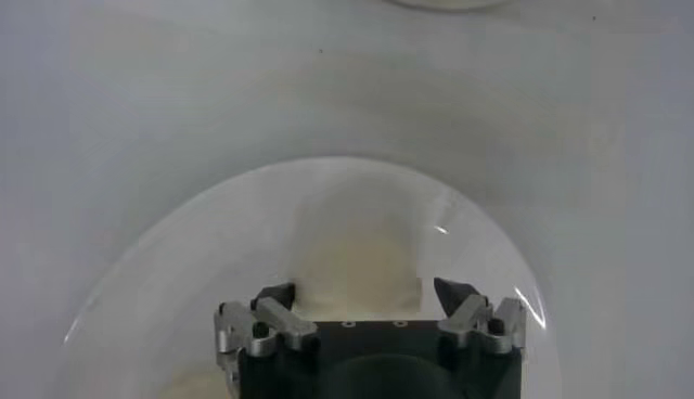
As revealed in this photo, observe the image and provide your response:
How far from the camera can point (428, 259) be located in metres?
0.242

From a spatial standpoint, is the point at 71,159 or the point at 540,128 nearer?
the point at 71,159

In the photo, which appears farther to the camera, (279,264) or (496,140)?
(496,140)

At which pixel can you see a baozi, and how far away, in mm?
[358, 266], 233 mm

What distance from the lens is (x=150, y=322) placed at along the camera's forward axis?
0.659 feet

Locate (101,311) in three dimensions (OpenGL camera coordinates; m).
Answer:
(-0.133, -0.057, -0.190)

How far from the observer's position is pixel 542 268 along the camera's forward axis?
0.275m

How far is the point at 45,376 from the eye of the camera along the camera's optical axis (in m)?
0.198

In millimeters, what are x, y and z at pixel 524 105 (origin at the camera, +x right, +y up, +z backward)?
(134, 77, -273)

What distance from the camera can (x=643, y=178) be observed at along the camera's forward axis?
11.76 inches

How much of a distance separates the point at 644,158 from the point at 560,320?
0.156 meters

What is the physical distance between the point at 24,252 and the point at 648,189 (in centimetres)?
44.9

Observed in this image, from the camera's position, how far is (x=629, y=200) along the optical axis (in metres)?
0.295

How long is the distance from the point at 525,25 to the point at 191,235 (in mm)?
284

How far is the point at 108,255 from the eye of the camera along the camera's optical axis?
206 millimetres

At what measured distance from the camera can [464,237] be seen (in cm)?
24.2

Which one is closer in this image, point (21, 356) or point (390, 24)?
point (21, 356)

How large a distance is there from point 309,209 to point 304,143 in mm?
46
